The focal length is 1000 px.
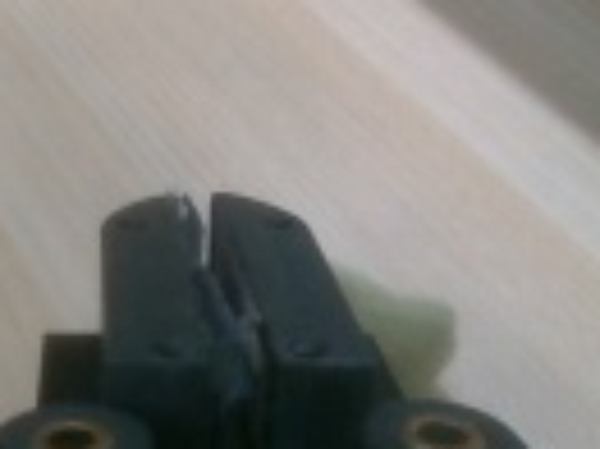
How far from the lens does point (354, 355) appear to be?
8.4cm

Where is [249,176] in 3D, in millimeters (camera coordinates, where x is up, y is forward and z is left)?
(9, 196, 10)

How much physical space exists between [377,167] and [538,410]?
5.4cm

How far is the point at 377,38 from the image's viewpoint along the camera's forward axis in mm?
213

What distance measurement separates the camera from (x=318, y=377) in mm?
82

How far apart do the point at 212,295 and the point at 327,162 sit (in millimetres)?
105

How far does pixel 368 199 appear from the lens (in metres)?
0.190

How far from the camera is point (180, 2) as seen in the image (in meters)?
0.226

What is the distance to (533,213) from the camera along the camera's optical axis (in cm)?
18.5

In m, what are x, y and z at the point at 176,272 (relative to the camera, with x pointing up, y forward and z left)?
(-0.004, 0.093, 0.012)

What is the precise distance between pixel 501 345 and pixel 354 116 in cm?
5.5

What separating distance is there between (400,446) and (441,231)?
108 mm

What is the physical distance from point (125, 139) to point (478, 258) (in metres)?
0.074

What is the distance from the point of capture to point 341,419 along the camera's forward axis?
83 mm

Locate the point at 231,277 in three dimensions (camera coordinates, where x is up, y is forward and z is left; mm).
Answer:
(-5, 94, 7)

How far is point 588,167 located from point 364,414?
0.118 metres

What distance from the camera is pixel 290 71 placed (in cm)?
21.0

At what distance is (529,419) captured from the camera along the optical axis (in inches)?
6.40
